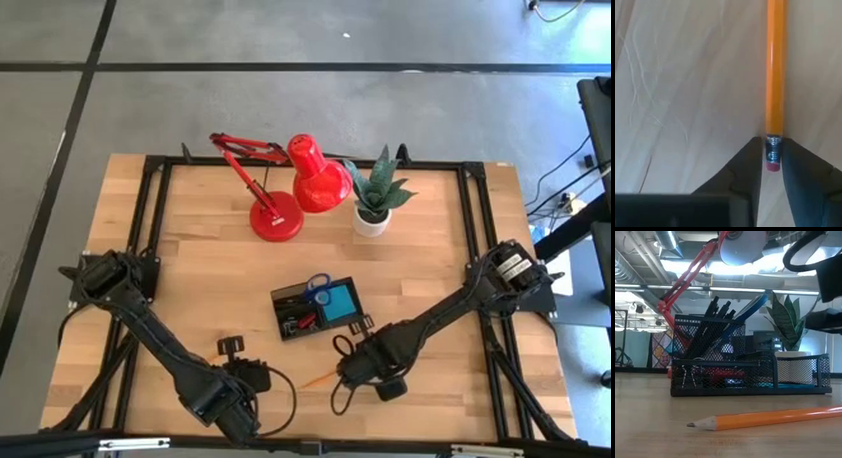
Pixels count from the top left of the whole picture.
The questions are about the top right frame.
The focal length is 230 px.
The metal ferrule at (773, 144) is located 0.8 in from the end effector's fingertips.
